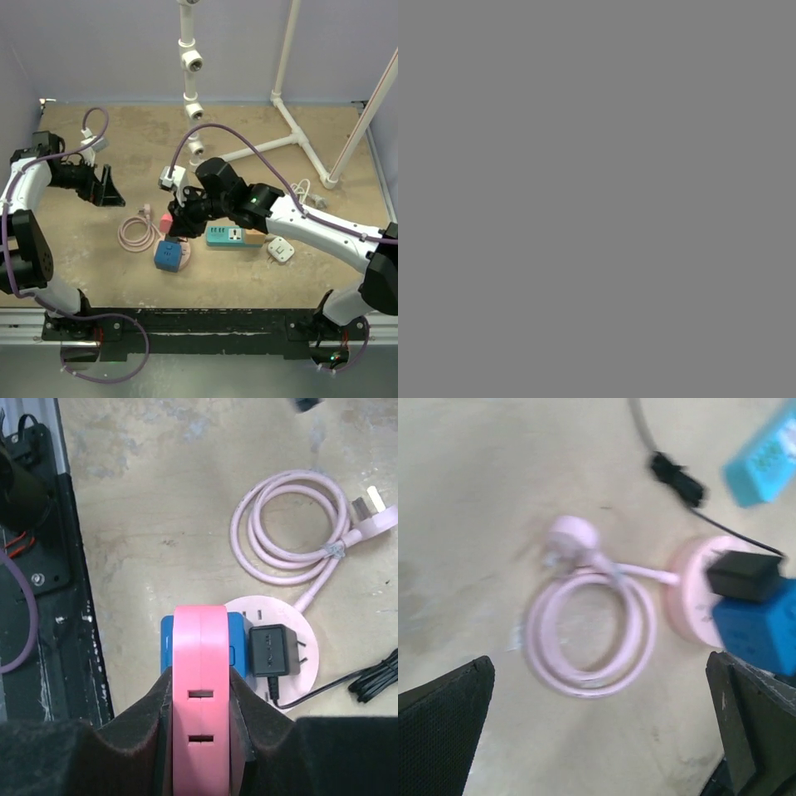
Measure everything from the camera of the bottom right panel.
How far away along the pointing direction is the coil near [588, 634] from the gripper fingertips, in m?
It's 0.086 m.

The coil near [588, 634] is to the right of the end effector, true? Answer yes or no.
no

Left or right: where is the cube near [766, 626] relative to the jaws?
For the cube near [766, 626], it's right.

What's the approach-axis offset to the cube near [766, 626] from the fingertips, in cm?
The cube near [766, 626] is 8.0 cm ahead.

